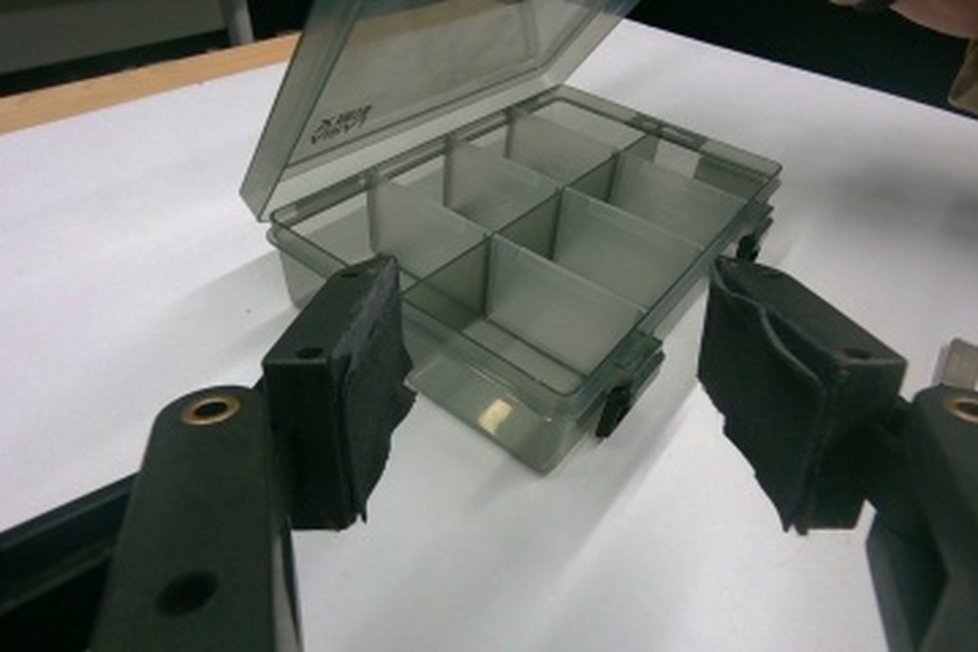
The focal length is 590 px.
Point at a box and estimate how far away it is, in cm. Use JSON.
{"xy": [555, 210], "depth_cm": 24.6}
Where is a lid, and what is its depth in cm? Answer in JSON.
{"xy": [406, 63], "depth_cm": 20.2}
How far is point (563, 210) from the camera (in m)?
0.247
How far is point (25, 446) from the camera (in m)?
0.179
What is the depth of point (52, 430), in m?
0.184
